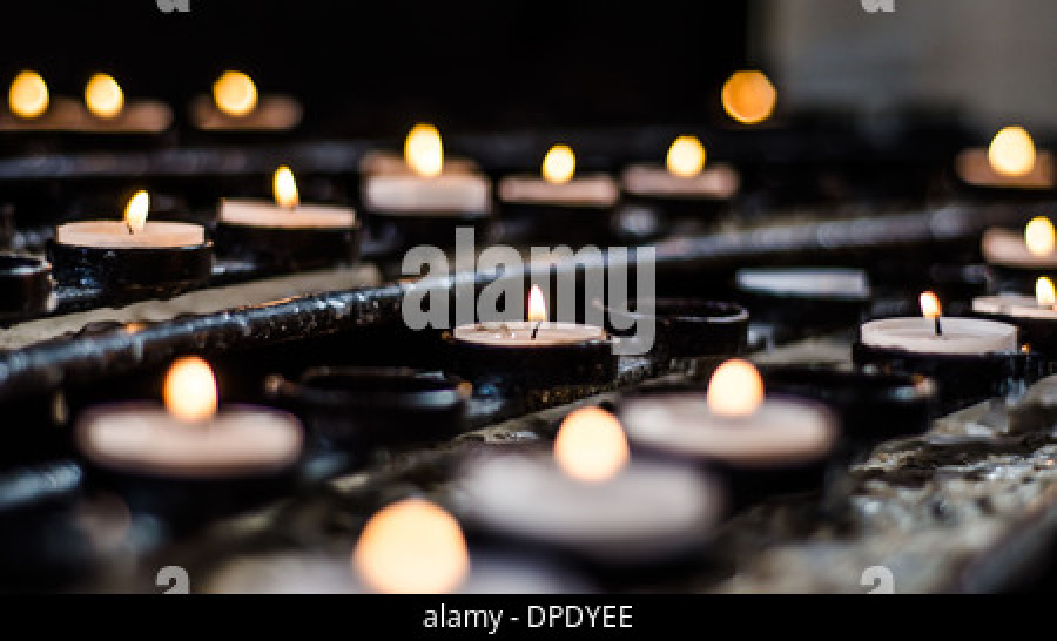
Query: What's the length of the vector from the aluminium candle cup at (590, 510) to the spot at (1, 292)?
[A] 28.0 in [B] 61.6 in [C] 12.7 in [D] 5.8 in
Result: D
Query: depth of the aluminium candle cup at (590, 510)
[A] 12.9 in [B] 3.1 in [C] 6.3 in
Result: A
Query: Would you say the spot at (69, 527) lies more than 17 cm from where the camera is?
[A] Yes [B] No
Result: A
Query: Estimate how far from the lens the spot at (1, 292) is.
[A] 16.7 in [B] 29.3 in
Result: A
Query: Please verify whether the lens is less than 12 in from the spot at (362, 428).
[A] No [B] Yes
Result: A
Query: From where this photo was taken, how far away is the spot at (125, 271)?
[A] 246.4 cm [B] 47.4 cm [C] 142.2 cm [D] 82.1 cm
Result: B
